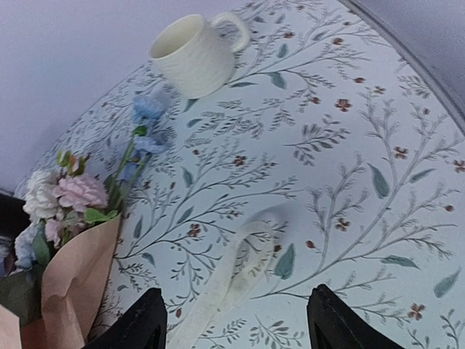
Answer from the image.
1. Measured only along the gripper's pointing direction, how far away from the fingertips is the cream ribbon @ (227, 289) (cm)? Roughly is fine. Digits only.
9
